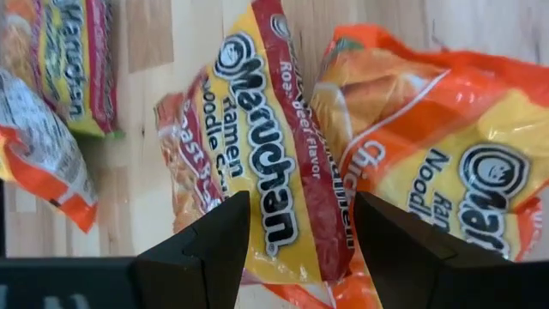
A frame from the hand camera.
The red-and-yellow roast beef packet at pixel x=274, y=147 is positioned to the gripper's left.
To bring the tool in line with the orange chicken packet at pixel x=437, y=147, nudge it right.
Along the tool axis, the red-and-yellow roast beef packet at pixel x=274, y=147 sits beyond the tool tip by 0.5 cm.
